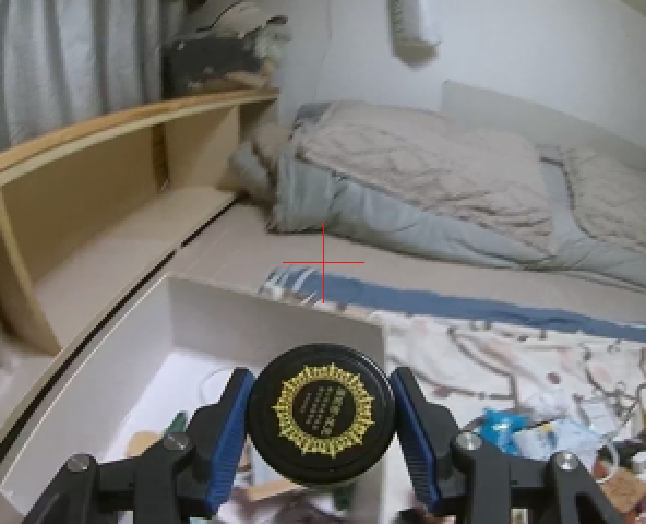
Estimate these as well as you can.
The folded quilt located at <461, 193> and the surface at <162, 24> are 105.6 centimeters apart.
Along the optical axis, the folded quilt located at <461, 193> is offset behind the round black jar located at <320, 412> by 67.1 centimeters.
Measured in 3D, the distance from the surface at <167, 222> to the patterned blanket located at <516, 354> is 76.8 centimeters.
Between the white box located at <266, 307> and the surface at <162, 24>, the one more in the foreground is the white box located at <266, 307>.
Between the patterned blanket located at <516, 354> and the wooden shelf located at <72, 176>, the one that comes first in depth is the patterned blanket.
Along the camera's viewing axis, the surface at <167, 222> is 75.1 centimeters out.
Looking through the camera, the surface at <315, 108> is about 107.9 centimeters away.
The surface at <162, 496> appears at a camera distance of 5.4 centimeters.
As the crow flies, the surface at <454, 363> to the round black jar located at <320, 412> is 42.0 centimeters.
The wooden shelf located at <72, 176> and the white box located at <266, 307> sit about 58.8 centimeters from each other.
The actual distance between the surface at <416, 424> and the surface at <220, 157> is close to 94.1 centimeters.
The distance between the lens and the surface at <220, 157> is 90.2 centimeters.
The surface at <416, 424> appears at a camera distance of 8.4 centimeters.
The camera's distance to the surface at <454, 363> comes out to 45.7 centimeters.
